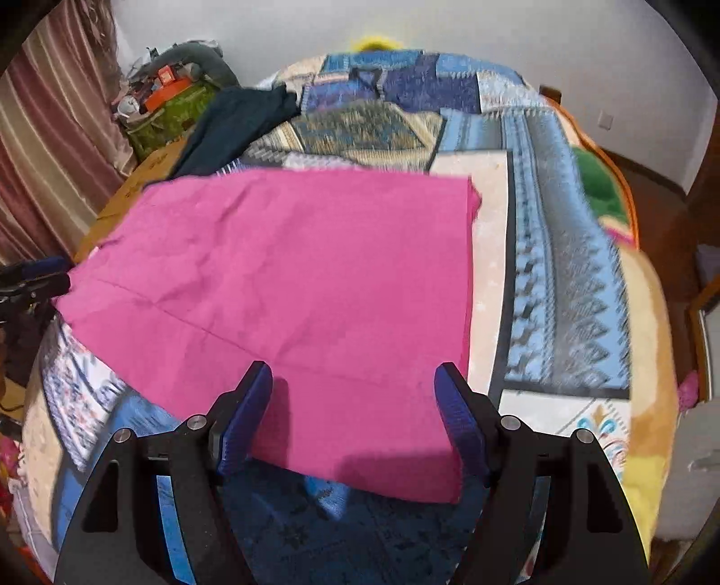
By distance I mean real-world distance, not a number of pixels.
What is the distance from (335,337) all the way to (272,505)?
9.1cm

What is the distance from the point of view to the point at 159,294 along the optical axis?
0.15 metres

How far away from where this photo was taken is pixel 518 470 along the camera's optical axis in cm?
5.2

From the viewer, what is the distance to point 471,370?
138mm

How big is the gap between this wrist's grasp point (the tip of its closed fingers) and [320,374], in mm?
17

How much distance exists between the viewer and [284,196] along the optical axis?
0.706 feet

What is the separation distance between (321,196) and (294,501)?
8.33 inches

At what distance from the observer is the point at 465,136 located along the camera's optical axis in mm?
303

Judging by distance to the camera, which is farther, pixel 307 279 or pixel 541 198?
pixel 541 198

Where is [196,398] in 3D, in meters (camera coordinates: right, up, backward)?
(-0.073, -0.047, -0.111)

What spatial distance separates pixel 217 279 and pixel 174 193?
13.9 centimetres

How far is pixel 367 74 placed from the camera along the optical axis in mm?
465

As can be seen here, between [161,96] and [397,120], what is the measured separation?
148.1 cm

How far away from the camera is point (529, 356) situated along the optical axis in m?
0.13

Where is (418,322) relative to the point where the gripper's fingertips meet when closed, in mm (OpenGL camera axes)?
(36, 23, -21)

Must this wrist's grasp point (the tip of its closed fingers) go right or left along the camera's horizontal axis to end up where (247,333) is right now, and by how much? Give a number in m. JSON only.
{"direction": "left", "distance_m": 0.057}

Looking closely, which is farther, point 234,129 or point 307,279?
point 234,129

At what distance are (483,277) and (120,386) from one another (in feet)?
0.74

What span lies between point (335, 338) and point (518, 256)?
0.431ft

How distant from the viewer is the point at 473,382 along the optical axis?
0.13m

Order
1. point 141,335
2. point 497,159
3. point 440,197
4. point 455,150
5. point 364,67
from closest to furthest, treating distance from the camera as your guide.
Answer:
point 141,335 → point 440,197 → point 497,159 → point 455,150 → point 364,67

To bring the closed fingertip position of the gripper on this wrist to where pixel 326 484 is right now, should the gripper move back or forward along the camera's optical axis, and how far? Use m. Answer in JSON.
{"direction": "back", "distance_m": 0.027}

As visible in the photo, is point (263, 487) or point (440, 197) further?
point (440, 197)

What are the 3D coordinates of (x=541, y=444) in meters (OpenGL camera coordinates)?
(0.059, -0.045, -0.062)

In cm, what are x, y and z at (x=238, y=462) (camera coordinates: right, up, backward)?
(-3.5, -5.0, -7.0)

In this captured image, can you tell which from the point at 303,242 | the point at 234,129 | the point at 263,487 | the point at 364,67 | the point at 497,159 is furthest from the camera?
the point at 364,67

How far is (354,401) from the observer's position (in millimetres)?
123
